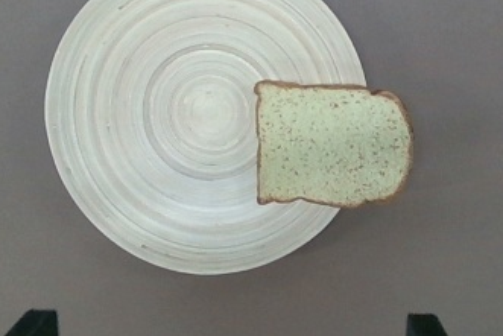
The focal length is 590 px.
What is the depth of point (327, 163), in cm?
53.0
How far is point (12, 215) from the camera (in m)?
0.594
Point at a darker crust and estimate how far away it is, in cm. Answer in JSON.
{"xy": [278, 84], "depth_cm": 54.7}
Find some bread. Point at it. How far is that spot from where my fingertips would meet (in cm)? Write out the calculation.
Where the fingertips would meet: at (235, 325), depth ~ 16.4 cm
Bread: at (333, 142), depth ~ 52.7 cm
Ahead = object depth - fingertip depth = 52.7 - 16.4 = 36.3 cm
Right of the fingertips ~ 6.5 cm
Down from the fingertips ~ -2.7 cm
Total distance = sqrt(ahead**2 + right**2 + down**2) = sqrt(36.3**2 + 6.5**2 + (-2.7)**2) = 37.0 cm
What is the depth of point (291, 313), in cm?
60.2
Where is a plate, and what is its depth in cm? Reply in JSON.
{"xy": [157, 66], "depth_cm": 56.3}
